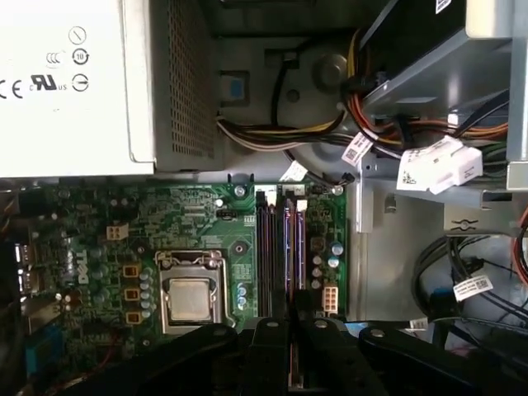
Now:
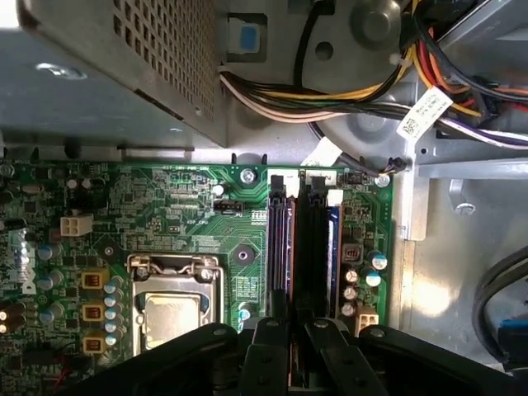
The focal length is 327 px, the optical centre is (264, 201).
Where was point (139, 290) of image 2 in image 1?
[164, 277]
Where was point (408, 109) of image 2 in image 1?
[353, 138]
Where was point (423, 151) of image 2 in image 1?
[368, 167]
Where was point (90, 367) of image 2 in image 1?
[131, 335]
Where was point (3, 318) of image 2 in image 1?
[68, 300]
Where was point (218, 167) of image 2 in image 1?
[218, 185]
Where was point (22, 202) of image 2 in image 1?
[76, 216]
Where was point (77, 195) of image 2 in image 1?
[116, 209]
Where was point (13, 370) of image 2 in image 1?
[75, 339]
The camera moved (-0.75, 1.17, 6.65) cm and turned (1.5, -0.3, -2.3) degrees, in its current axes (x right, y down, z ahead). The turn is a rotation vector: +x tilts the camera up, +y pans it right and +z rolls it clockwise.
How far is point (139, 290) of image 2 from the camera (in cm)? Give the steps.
Same point in image 1: (164, 277)
Lens distortion: small
Without the rotation = (164, 277) rotated by (-1.5, 0.3, 2.3) degrees = (162, 282)
Parallax in x = 162 − 139 = 23 px
Pixels from centre = 162 − 264 = -102 px
Depth = (focal length × move right − pixels from centre × move ahead) / parallax = (327 × (-0.75) − (-102) × 6.65) / 23 = (-245.25 − (-678.3)) / 23 = 433.05 / 23 = 18.8 cm
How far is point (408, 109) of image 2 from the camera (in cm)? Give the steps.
Same point in image 1: (353, 138)
Lens distortion: small
Without the rotation = (353, 138) rotated by (-1.5, 0.3, 2.3) degrees = (357, 150)
Parallax in x = 357 − 408 = -51 px
Pixels from centre = 357 − 264 = 93 px
Depth = (focal length × move right − pixels from centre × move ahead) / parallax = (327 × (-0.75) − 93 × 6.65) / (-51) = (-245.25 − 618.45) / (-51) = -863.7 / (-51) = 16.9 cm
